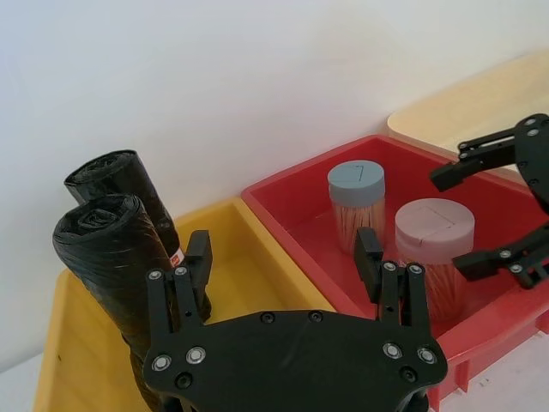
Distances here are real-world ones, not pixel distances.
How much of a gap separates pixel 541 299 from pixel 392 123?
291 millimetres

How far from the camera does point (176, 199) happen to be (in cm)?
34.9

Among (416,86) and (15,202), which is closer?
(15,202)

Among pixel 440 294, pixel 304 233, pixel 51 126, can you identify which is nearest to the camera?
pixel 440 294

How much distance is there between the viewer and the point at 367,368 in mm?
93

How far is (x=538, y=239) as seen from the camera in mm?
158

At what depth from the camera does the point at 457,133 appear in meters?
0.488

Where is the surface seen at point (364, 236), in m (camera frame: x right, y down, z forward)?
(0.043, 0.014, 0.158)

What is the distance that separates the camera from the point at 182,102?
12.13 inches

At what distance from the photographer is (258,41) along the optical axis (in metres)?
0.313

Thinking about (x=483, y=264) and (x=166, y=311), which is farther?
(x=483, y=264)

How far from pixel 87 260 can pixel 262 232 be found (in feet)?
0.532

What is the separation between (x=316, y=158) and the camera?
0.399m

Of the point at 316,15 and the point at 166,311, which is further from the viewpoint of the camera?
the point at 316,15

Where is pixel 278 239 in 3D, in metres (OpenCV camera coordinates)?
(0.004, 0.027, 0.287)

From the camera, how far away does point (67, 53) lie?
261 mm

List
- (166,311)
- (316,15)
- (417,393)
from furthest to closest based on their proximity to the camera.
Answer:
(316,15) > (166,311) > (417,393)

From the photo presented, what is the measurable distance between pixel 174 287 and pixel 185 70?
223mm

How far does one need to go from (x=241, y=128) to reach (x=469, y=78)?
352 mm

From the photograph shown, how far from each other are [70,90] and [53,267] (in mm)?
169

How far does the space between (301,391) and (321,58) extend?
0.335 m

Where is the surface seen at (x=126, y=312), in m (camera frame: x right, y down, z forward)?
(-0.078, 0.055, 0.178)

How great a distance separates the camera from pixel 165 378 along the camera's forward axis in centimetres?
9.3
